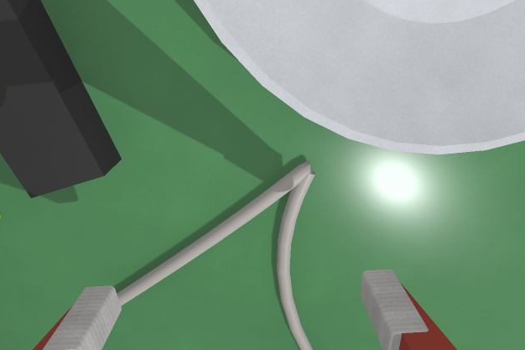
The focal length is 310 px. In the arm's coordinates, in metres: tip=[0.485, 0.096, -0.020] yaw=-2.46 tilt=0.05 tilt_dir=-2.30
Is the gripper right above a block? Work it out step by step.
Block: at (15, 80)
Going straight down, the gripper lands at: (238, 225)
Gap right in the image ~ -0.062 m
Gap up in the image ~ 0.065 m
Image right, in the arm's axes = (cos(yaw), sin(yaw)) = (cos(-2.46), sin(-2.46)) = (-0.777, -0.630)
Image up, in the arm's axes = (-sin(yaw), cos(yaw)) = (0.630, -0.777)
Move = gap right * image right + gap up * image up = -0.062 * (-0.777, -0.630) + 0.065 * (0.630, -0.777) = (0.089, -0.011) m
Target = tip + move = (0.485, 0.096) + (0.089, -0.011) = (0.574, 0.085) m
Distance to move = sqrt(0.089**2 + (-0.011)**2) = 0.090 m
Lined up (within 0.02 m)? 0.090 >= 0.02, so no
